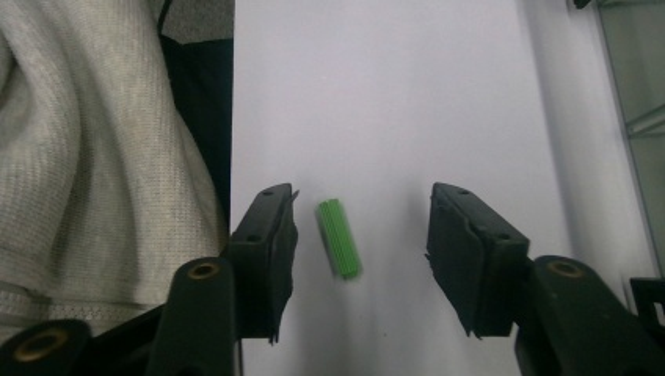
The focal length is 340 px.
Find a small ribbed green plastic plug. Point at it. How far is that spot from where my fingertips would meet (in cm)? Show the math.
Where the fingertips would meet: at (358, 207), depth ≈ 11.2 cm
Small ribbed green plastic plug: at (337, 238), depth ≈ 10.9 cm
Forward = object depth − fingertip depth = 10.9 − 11.2 = -0.3 cm
Right of the fingertips ≈ -0.7 cm
Down from the fingertips ≈ 1.0 cm
Distance = √(forward² + right² + down²) = √((-0.3)² + (-0.7)² + 1.0²) = 1.3 cm
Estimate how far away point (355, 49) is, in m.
0.126
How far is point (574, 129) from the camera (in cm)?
11.5
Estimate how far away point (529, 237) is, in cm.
11.0
